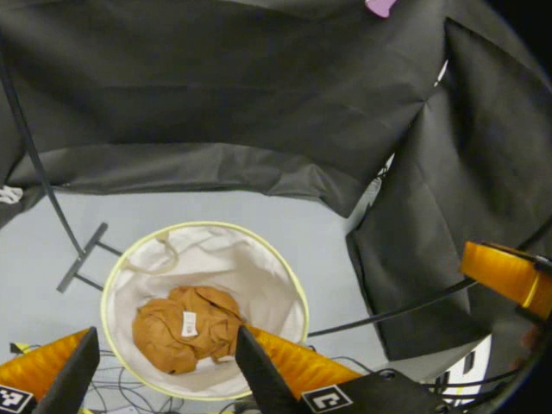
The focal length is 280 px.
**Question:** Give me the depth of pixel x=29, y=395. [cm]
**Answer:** 4.3

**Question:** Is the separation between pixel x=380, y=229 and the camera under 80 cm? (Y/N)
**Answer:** N.

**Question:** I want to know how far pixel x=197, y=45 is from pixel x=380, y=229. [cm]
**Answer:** 101.9

